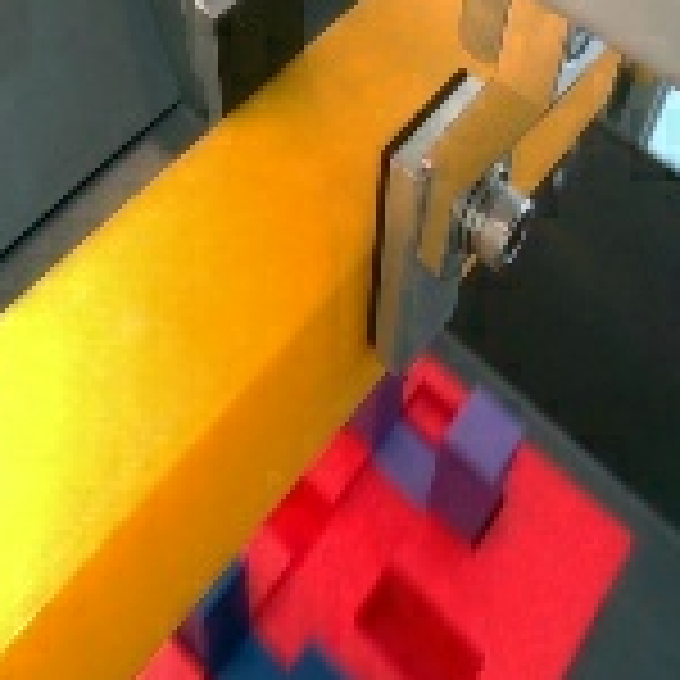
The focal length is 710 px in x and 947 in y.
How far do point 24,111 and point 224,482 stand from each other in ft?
1.652

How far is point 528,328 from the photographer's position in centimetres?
47.1

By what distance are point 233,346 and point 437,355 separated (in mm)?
399

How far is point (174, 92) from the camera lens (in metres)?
0.623

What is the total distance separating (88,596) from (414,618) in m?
0.312

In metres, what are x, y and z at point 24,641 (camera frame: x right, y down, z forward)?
(-0.046, 0.033, 0.097)

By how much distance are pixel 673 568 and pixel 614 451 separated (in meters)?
0.064

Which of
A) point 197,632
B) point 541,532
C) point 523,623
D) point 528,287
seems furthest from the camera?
point 528,287

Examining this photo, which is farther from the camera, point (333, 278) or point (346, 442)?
point (346, 442)

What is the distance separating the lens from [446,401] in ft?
1.423

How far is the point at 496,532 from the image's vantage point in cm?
39.3

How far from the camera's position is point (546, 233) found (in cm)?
42.9

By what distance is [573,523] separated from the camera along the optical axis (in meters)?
0.398

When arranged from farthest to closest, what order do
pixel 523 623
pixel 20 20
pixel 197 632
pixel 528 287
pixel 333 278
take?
pixel 20 20 > pixel 528 287 > pixel 523 623 > pixel 197 632 > pixel 333 278

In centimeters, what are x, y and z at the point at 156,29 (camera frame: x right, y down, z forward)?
(-15.9, -20.1, 61.3)

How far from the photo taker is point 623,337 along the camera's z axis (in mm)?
426

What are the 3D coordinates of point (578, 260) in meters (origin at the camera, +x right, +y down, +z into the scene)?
(0.138, -0.034, 0.423)

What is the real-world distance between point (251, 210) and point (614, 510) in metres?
0.394

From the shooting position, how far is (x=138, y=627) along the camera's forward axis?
4.80 inches

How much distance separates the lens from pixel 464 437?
35.6cm

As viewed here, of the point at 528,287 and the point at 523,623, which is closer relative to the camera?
the point at 523,623

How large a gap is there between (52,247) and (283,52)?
1.455 ft

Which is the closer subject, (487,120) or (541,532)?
(487,120)
